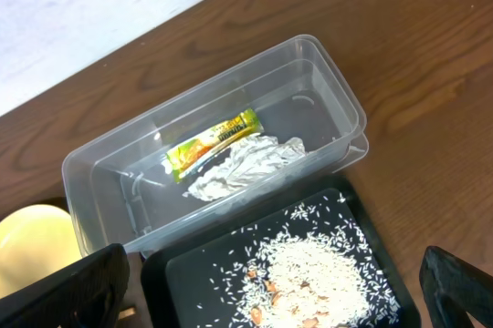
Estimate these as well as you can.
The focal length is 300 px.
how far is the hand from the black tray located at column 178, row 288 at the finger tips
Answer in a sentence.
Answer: From the end effector fingertips to the black tray located at column 178, row 288 it is 0.324 metres.
